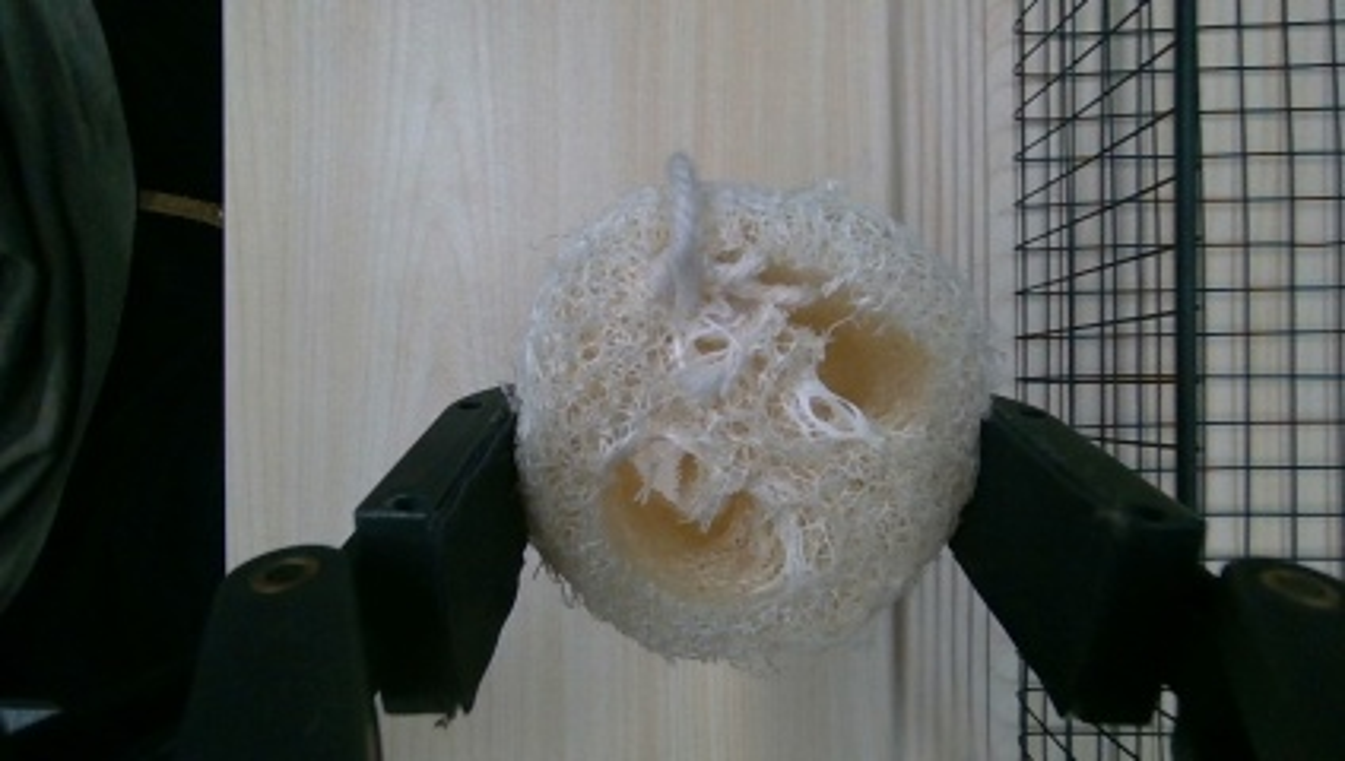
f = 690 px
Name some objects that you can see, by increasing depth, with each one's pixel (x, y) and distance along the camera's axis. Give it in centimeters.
1. black wire basket: [1181, 163], 12.7 cm
2. dark green fabric: [68, 191], 29.6 cm
3. dark green fabric: [106, 629], 30.7 cm

